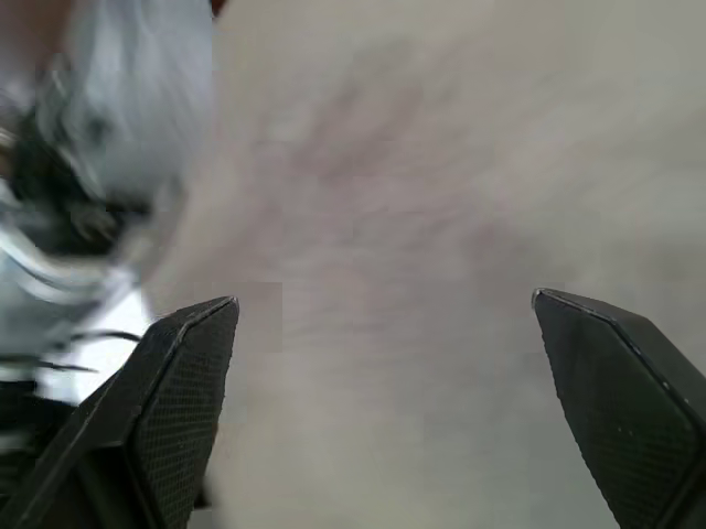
Q1. Work out how far the surface at (179, 344) is from the camera's viewpoint. (in cm) Spell it out.
A1. seven centimetres

Q2. Which of the surface at (616, 485) and the surface at (330, 175) is the camera farther from?
A2. the surface at (330, 175)

Q3. Give an estimate of the distance between the surface at (158, 330) and the surface at (324, 179). (in cm) Spell it out.
A3. twenty-four centimetres

Q4. depth from camera for the surface at (324, 179)
(in cm) Spell it out.
A4. thirty centimetres

Q5. Please tell me the depth of the surface at (667, 446) as seen from the camera. (in cm) Spell it out.
A5. six centimetres

